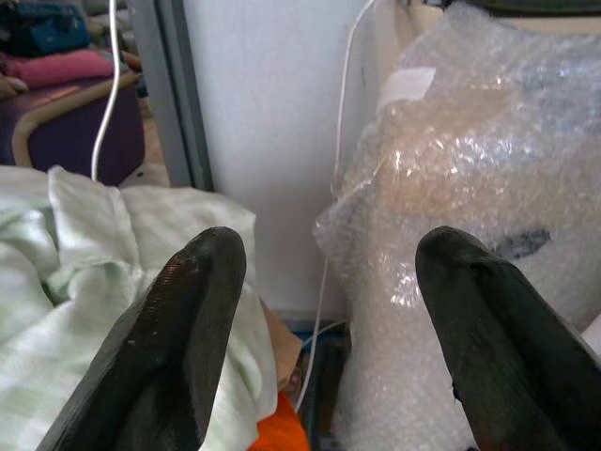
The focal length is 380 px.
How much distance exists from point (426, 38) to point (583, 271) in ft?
0.644

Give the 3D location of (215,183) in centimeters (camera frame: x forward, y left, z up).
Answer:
(87.3, 20.1, 9.3)

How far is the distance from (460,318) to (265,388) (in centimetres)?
21.2

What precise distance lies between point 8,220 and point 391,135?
23.9cm

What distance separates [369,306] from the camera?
0.300 meters

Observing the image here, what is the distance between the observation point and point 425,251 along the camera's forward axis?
102mm

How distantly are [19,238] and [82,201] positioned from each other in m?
0.053

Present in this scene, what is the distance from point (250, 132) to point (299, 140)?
0.104 metres

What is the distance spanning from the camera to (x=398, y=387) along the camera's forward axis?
1.073 feet

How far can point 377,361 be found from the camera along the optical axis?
0.322m

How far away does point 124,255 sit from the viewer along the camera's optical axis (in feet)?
0.803

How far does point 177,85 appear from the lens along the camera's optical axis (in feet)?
2.384

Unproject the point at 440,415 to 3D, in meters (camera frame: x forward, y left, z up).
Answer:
(0.332, -0.120, -0.167)

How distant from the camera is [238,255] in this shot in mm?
104

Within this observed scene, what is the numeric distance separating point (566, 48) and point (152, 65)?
0.654 metres

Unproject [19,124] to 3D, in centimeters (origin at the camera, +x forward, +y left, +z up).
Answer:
(111.8, 83.5, 29.4)

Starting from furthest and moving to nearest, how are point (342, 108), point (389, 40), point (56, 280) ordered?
point (342, 108) > point (389, 40) > point (56, 280)

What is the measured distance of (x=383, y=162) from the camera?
248 mm

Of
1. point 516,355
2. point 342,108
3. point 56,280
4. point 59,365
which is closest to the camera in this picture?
point 516,355

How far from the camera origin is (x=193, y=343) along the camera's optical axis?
2.52 inches

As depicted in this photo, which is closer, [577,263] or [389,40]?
[577,263]

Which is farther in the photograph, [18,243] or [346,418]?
[346,418]

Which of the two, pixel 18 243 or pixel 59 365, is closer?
pixel 59 365
